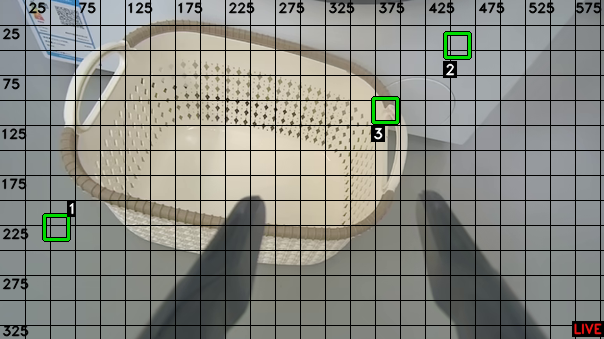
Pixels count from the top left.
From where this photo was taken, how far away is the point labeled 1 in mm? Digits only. 402
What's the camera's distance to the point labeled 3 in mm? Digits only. 390
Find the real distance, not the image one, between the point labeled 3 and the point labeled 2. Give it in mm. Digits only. 108
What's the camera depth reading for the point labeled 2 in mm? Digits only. 385
